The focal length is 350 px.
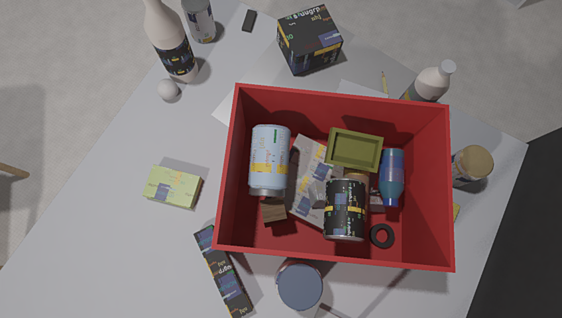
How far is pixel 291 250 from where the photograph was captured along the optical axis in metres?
0.780

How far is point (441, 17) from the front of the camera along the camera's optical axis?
1763 millimetres

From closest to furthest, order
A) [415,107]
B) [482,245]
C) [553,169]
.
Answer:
[415,107]
[553,169]
[482,245]

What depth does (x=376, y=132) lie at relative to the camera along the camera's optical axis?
31.40 inches

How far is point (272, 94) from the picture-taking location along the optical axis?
2.177 feet

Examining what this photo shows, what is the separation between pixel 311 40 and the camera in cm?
82.9

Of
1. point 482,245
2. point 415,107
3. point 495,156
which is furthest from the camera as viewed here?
point 495,156

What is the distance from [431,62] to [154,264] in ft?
5.029

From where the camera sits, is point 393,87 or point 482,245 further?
point 393,87

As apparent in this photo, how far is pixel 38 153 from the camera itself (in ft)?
4.913

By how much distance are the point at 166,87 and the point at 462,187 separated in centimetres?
74.5

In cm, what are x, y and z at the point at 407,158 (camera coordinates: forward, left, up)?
(80.9, -29.4, 0.2)

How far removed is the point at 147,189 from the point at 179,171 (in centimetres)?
7.9

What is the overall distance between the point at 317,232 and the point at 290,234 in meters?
0.060

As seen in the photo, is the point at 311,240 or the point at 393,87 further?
the point at 393,87

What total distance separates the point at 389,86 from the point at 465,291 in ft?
1.686

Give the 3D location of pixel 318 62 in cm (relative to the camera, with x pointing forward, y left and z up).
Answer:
(88.5, -9.5, 24.4)

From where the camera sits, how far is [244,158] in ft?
2.734

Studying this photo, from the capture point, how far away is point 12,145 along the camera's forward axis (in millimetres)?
1502

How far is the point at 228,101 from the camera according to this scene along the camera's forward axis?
0.875 metres

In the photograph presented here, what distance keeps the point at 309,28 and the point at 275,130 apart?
326 mm

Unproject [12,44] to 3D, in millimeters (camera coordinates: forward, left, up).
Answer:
(1631, 1249, 533)
